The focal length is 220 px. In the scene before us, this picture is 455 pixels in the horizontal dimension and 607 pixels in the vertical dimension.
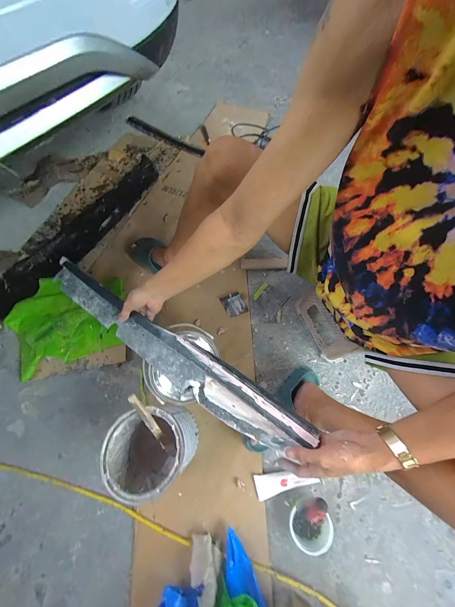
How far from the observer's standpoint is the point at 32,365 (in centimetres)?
70.6

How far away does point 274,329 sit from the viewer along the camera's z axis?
739 millimetres

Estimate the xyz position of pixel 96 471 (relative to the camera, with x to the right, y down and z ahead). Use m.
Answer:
(-0.362, 0.462, 0.617)

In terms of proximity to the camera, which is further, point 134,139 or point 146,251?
point 134,139

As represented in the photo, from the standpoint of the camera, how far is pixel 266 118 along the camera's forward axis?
44.98 inches

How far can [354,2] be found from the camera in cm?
16.0

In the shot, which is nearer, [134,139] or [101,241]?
[101,241]

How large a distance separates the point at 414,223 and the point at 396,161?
67 mm

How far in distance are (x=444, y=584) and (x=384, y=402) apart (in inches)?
14.84

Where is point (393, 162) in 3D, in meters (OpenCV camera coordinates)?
(0.171, -0.146, 0.231)

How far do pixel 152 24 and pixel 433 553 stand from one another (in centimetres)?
145.0

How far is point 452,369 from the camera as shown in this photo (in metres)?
0.359

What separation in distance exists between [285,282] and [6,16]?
32.32 inches

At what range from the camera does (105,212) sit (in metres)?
0.943

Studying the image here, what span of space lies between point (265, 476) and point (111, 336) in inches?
23.30

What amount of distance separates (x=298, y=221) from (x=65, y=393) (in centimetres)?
81.8

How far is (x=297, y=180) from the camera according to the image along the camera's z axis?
0.869 feet

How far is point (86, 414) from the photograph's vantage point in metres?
0.665

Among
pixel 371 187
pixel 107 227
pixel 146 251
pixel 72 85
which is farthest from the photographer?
pixel 107 227

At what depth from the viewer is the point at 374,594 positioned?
0.498 meters

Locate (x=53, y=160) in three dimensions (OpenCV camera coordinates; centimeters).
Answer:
(-80.3, -66.2, 103.4)

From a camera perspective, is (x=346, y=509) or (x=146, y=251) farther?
(x=146, y=251)

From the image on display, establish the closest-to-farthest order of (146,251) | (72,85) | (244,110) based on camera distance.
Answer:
1. (72,85)
2. (146,251)
3. (244,110)
